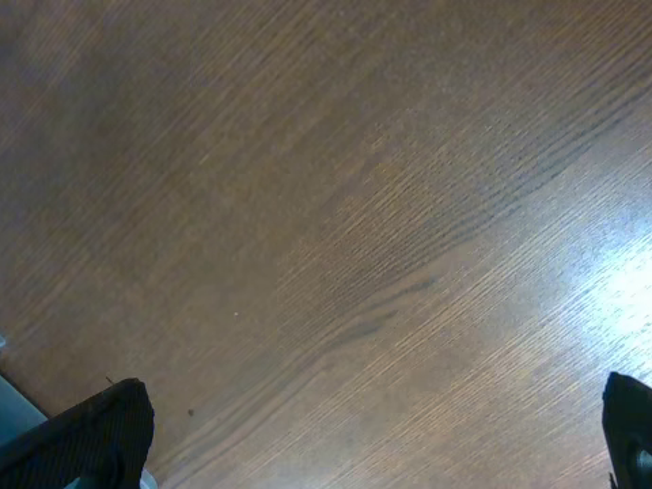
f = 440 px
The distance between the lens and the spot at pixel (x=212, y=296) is 0.33 metres.
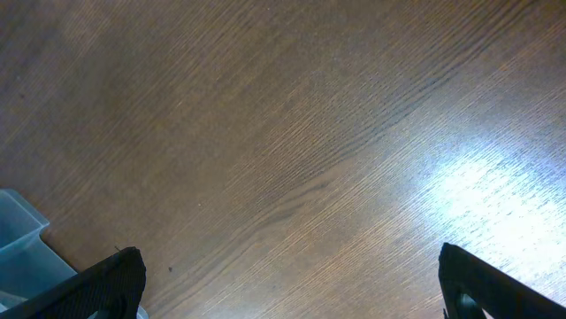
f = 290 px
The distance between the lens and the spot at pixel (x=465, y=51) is 0.28 metres.
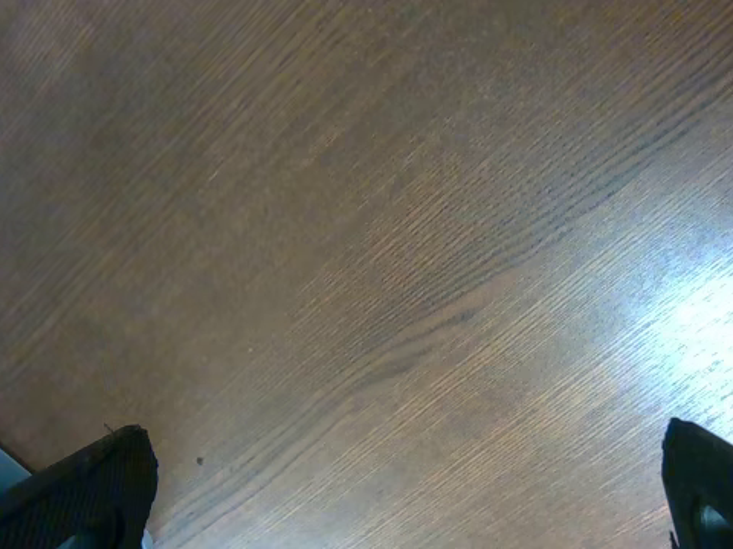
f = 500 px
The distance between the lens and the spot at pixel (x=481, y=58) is 0.28 metres.
